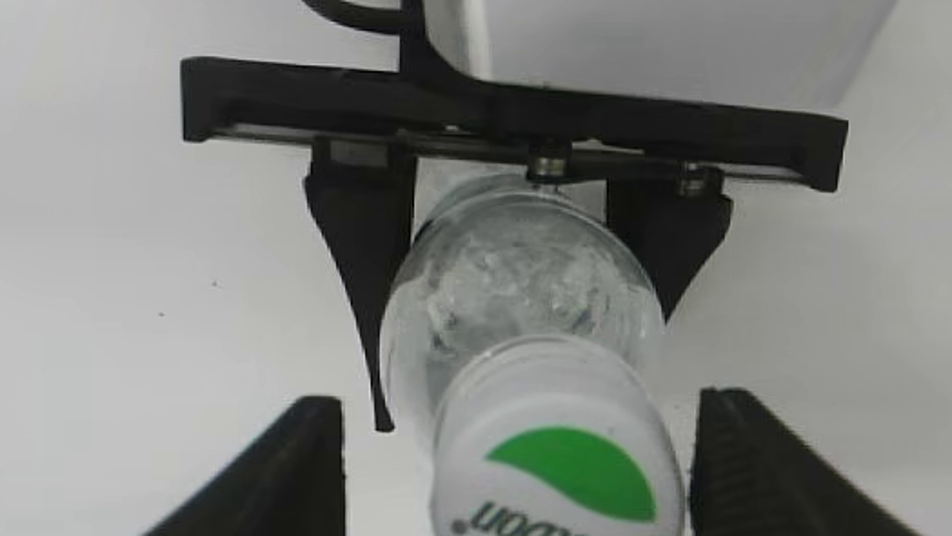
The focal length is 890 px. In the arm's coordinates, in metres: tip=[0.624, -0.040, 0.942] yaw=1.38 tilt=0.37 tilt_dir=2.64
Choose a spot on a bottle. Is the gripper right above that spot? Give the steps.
Bottle: at (542, 340)
Spot straight below the gripper: (524, 459)
Offset right in the image ≈ 0.001 m
Offset up in the image ≈ 0.017 m
Image right, in the arm's axes = (cos(yaw), sin(yaw)) = (cos(1.38), sin(1.38)) = (0.190, 0.982)
Image up, in the arm's axes = (-sin(yaw), cos(yaw)) = (-0.982, 0.190)
Move = offset right * image right + offset up * image up = 0.001 * (0.190, 0.982) + 0.017 * (-0.982, 0.190) = (-0.017, 0.004) m
Goal = tip + move = (0.624, -0.040) + (-0.017, 0.004) = (0.607, -0.036) m
Length of the move = sqrt((-0.017)^2 + 0.004^2) = 0.017 m
Lined up (within 0.02 m)? 0.017 < 0.02, so yes
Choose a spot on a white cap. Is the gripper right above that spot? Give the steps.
White cap: at (558, 496)
Spot straight below the gripper: (524, 459)
Offset right in the image ≈ 0.001 m
Offset up in the image ≈ 0.002 m
Image right, in the arm's axes = (cos(yaw), sin(yaw)) = (cos(1.38), sin(1.38)) = (0.190, 0.982)
Image up, in the arm's axes = (-sin(yaw), cos(yaw)) = (-0.982, 0.190)
Move = offset right * image right + offset up * image up = 0.001 * (0.190, 0.982) + 0.002 * (-0.982, 0.190) = (-0.002, 0.001) m
Goal = tip + move = (0.624, -0.040) + (-0.002, 0.001) = (0.622, -0.039) m
Length of the move = sqrt((-0.002)^2 + 0.001^2) = 0.002 m
Lined up (within 0.02 m)? 0.002 < 0.02, so yes
